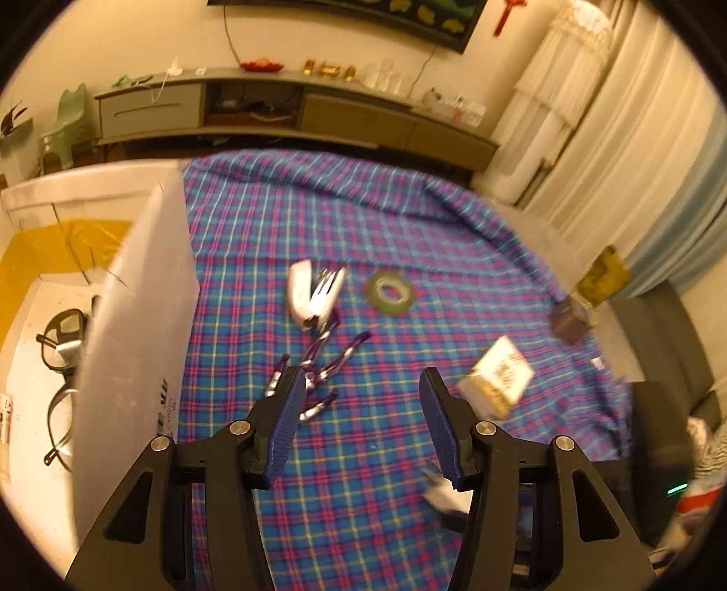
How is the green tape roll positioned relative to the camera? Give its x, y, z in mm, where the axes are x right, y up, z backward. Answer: (31, 8, -273)
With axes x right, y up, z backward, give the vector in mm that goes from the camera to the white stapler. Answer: (-36, 4, -222)
